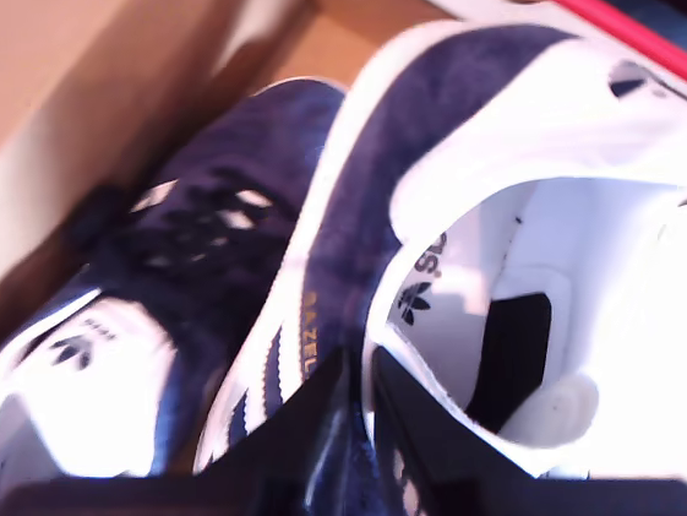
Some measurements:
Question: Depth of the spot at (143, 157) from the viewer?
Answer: It's 0.248 m away.

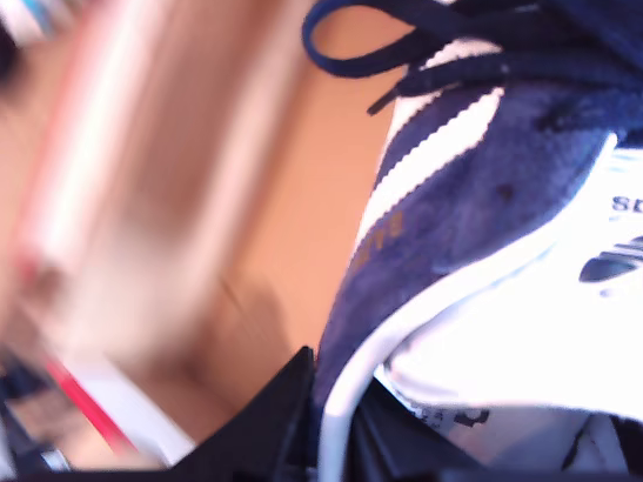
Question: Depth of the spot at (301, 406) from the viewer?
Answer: It's 0.100 m away.

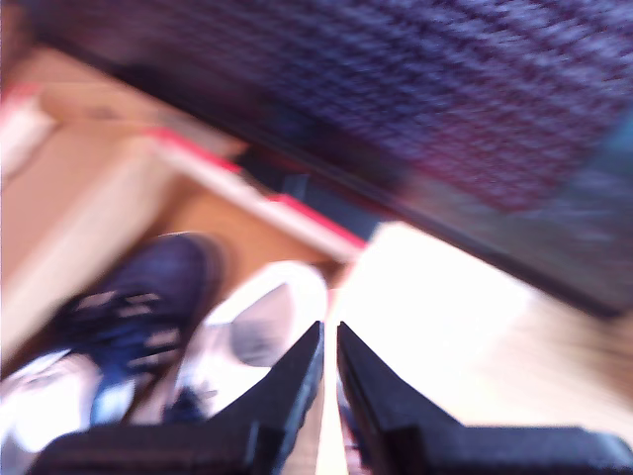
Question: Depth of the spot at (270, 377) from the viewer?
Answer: It's 0.095 m away.

